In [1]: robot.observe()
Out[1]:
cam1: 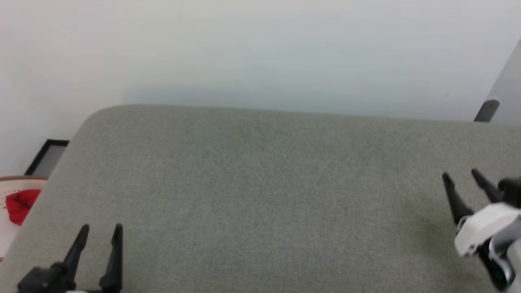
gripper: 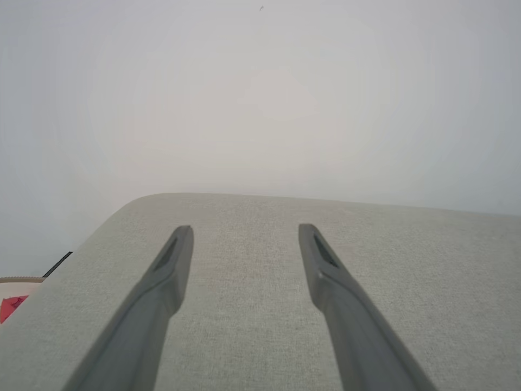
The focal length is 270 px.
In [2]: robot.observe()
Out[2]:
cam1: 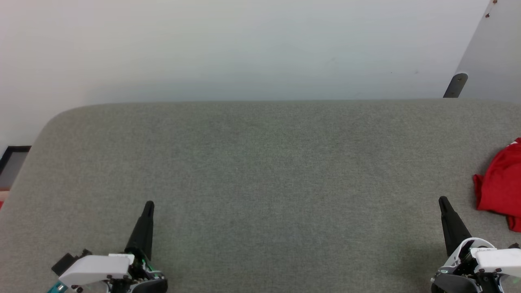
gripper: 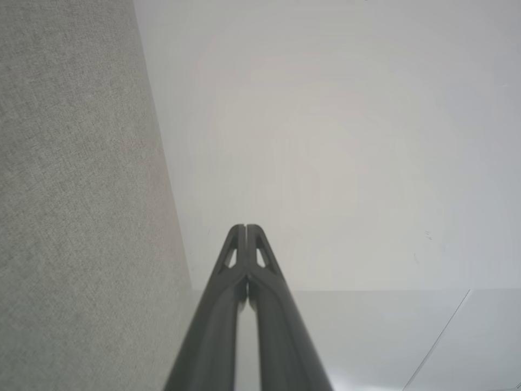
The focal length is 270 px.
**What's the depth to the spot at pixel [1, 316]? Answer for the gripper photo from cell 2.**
12.8 centimeters

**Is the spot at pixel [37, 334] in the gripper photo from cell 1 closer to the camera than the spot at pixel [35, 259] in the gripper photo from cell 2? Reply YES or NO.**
NO

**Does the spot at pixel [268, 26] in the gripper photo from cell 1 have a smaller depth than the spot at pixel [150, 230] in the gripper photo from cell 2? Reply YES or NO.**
NO

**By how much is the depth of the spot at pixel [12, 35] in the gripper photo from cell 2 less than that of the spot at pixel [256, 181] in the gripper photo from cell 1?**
57.8 centimeters

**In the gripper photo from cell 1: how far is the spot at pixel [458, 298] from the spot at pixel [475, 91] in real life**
53.2 centimeters

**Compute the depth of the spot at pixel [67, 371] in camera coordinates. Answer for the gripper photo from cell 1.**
21.1 centimeters

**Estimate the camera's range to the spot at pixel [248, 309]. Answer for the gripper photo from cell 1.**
27.7 centimeters

